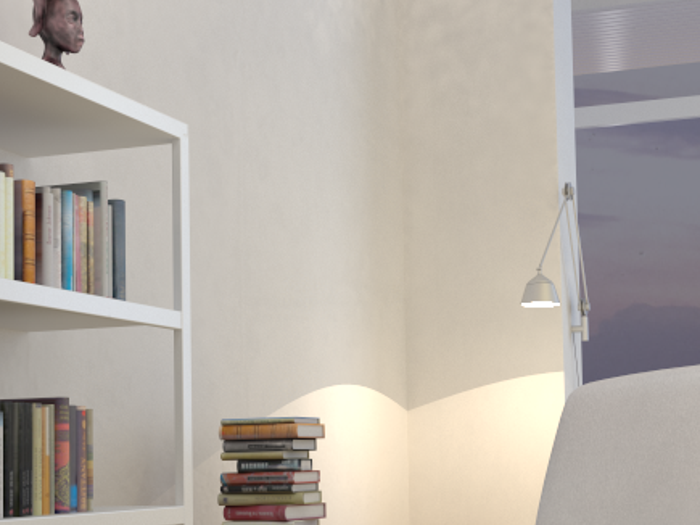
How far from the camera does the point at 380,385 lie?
5.95 metres

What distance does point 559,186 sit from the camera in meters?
6.11

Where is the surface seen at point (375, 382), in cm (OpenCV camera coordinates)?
(11, 50, 590)

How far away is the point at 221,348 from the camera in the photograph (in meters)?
4.64

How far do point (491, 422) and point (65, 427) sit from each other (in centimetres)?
327

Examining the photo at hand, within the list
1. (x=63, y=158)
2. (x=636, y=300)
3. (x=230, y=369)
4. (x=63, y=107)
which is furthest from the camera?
(x=636, y=300)

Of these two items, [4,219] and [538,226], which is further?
[538,226]

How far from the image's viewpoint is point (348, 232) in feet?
18.8

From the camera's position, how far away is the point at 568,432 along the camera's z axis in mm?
2206

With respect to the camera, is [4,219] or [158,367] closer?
[4,219]

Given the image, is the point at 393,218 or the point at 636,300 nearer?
the point at 393,218

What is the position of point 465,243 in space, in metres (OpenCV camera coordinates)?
(0.51, -0.08, 6.22)

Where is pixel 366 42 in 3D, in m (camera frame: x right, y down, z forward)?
(0.07, -0.92, 6.07)

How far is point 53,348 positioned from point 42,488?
0.82 m

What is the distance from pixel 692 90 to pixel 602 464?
1278 cm

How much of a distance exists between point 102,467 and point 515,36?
3121 mm

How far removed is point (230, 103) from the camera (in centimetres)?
483

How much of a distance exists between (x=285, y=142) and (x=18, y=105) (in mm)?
2091

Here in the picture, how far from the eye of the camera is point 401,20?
6.47 m

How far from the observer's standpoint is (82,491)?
3119 mm

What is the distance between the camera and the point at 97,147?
3.61 meters

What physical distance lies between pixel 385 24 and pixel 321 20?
0.74 metres

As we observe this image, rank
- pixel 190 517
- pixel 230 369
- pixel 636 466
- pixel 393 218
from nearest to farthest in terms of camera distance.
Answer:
1. pixel 636 466
2. pixel 190 517
3. pixel 230 369
4. pixel 393 218
